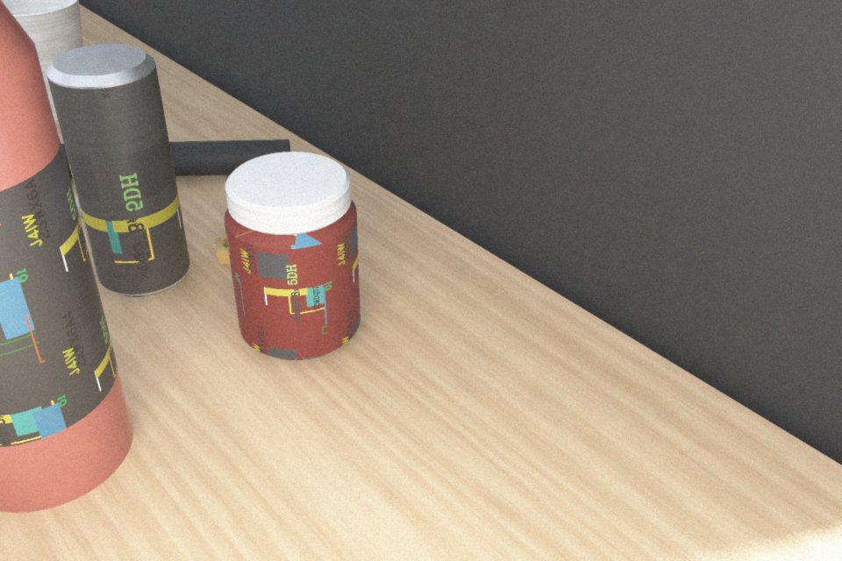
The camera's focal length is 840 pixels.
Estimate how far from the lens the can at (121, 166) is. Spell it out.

Forty-three centimetres.

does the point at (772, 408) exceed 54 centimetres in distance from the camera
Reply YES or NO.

NO.

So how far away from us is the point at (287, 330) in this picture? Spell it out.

Forty-two centimetres.

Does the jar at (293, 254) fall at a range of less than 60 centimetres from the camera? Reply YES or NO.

YES.

